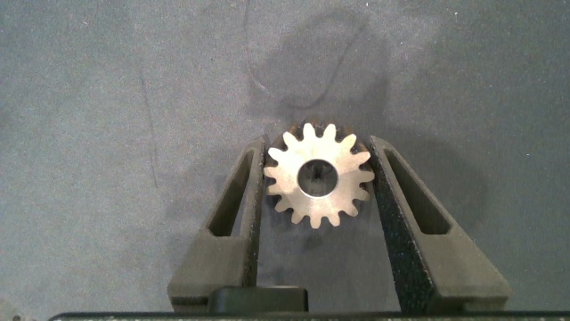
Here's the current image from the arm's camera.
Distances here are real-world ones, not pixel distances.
The straight-line distance between the spot at pixel (480,277) and the spot at pixel (182,161) is 12 cm.
The spot at pixel (111,110) is at a depth of 14 cm.
Between the spot at pixel (182,161) and the spot at pixel (479,119), the greater distance from the camera belongs to the spot at pixel (182,161).
The estimated distance from the spot at pixel (479,119) to the spot at pixel (553,251) is 7 cm.
The spot at pixel (107,246) is at a depth of 16 cm.
The direct distance between the spot at pixel (111,110) and the spot at pixel (107,246) works out to 8 cm.
Of the spot at pixel (260,283) and the spot at pixel (480,277), the camera is farther from the spot at pixel (260,283).
